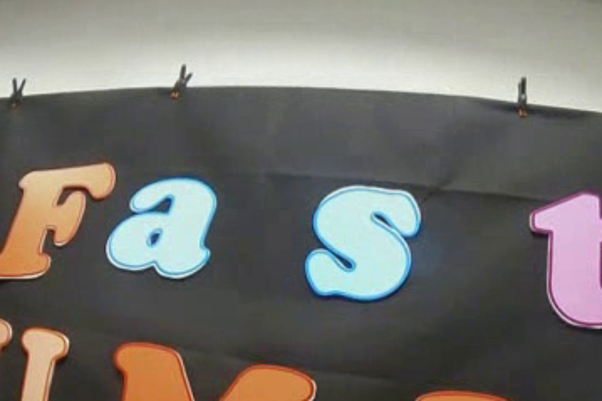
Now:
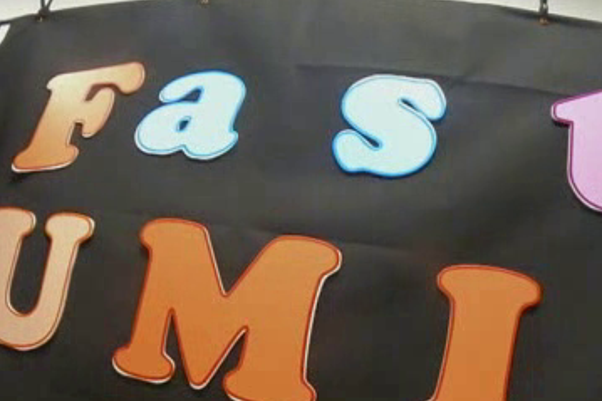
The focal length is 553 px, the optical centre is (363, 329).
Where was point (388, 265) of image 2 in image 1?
[363, 393]
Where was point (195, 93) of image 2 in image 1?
[166, 202]
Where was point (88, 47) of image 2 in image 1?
[59, 143]
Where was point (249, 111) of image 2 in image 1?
[220, 225]
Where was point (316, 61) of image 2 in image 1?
[288, 168]
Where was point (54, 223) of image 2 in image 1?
[30, 338]
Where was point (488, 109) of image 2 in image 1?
[464, 222]
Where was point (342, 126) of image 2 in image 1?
[315, 245]
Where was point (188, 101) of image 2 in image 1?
[159, 211]
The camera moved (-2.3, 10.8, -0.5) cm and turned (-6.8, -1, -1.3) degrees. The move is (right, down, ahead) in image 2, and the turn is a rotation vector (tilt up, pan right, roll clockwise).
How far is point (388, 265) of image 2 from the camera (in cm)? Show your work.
Same point in image 1: (363, 393)
Lens distortion: too large to triangulate
Estimated depth ≈ 76.0 cm
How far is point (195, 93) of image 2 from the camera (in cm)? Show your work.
Same point in image 1: (166, 202)
Lens distortion: too large to triangulate
Estimated depth ≈ 84.5 cm
